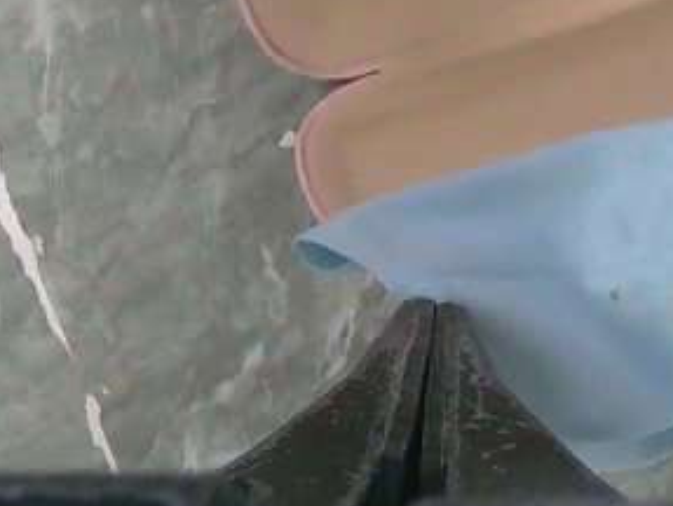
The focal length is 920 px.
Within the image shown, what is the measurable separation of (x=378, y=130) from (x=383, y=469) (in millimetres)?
152

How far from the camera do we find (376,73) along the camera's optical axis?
0.747 feet

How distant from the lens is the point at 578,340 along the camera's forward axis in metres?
0.16

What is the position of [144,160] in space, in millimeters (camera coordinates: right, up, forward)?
(-47, 23, 237)

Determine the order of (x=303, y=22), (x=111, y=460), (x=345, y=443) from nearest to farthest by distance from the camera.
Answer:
(x=345, y=443) → (x=303, y=22) → (x=111, y=460)

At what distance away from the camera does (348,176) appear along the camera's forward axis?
21.9 cm

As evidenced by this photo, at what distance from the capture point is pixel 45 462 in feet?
0.79

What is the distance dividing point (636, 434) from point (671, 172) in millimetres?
50

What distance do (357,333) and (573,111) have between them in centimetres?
7.9

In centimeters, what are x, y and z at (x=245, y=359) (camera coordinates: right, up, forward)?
(-2.2, -2.7, 24.0)

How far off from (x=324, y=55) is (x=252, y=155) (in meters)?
0.03

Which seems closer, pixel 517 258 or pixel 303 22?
pixel 517 258

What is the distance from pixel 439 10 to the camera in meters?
0.22

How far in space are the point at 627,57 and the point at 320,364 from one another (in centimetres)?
11.1

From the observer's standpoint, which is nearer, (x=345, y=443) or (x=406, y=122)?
(x=345, y=443)

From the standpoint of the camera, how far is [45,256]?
238mm

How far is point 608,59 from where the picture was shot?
0.22 meters

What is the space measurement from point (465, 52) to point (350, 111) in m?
0.03

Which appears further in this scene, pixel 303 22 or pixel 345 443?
pixel 303 22

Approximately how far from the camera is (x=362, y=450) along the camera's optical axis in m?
0.09

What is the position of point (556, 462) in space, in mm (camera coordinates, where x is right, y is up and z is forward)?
(20, -19, 82)

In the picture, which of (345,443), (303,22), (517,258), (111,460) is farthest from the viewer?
(111,460)

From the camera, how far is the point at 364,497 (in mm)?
74
